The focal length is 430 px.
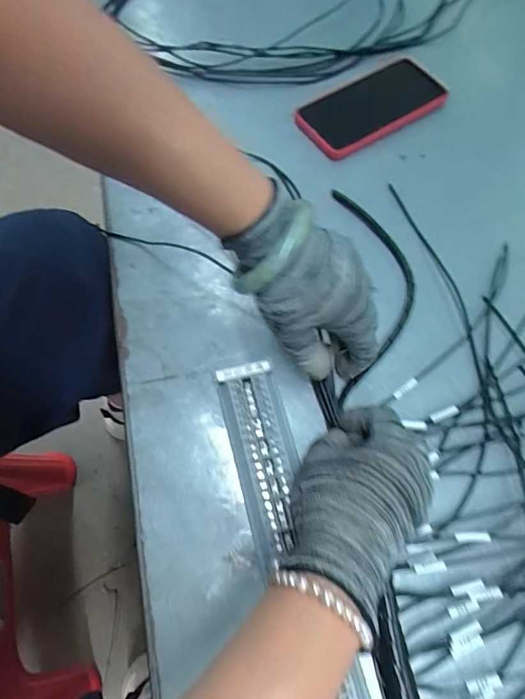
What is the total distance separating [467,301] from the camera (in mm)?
401

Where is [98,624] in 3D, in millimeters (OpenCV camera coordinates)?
(-248, 417, 649)

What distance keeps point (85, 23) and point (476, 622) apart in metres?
0.411

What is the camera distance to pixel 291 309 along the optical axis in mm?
277

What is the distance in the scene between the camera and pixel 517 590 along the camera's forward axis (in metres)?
0.289

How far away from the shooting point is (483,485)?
0.312 metres

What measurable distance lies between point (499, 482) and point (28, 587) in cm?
70.4

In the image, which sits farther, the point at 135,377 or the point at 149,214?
the point at 149,214

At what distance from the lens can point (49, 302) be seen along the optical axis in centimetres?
35.6

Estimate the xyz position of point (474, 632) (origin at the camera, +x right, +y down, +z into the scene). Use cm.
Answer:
(13.9, 18.6, 28.1)

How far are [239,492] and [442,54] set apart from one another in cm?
61.2

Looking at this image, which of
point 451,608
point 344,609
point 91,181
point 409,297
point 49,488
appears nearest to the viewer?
point 344,609

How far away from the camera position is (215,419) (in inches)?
13.48

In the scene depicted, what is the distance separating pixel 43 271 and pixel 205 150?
0.649ft

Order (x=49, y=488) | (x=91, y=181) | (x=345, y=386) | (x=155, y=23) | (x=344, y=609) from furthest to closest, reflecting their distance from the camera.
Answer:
(x=91, y=181), (x=49, y=488), (x=155, y=23), (x=345, y=386), (x=344, y=609)

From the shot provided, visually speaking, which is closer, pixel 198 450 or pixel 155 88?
pixel 155 88

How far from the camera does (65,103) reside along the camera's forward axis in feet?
0.752

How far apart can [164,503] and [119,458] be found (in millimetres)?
472

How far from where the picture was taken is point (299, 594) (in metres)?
0.198

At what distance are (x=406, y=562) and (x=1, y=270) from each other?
0.376m

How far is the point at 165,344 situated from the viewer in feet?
1.209

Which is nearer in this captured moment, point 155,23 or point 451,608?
point 451,608

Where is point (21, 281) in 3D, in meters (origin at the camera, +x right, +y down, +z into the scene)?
(-0.196, -0.055, 0.349)
